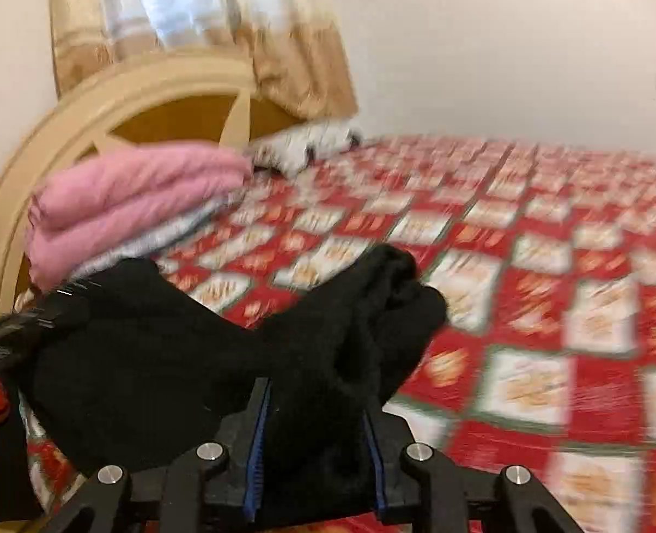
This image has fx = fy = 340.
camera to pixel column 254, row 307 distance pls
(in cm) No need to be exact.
Somewhere near 39 cm.
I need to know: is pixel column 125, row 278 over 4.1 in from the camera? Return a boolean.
true
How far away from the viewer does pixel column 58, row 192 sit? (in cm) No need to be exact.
I'd estimate 47 cm.
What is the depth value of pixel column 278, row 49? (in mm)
It's 1326 mm away.
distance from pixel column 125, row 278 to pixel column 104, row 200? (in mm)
~447 mm
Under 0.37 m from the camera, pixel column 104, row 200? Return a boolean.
false
